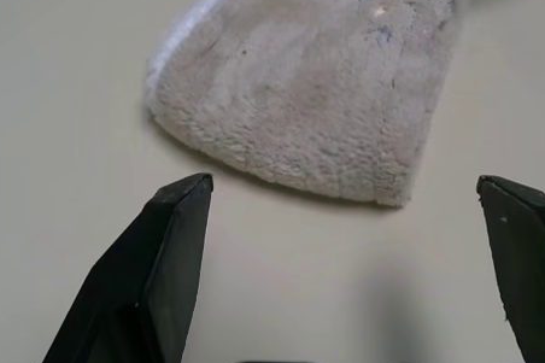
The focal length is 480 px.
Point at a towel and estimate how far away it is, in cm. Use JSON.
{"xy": [317, 106], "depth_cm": 19.3}
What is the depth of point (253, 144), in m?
0.196
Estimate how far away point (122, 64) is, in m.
0.254
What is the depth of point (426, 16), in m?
0.220
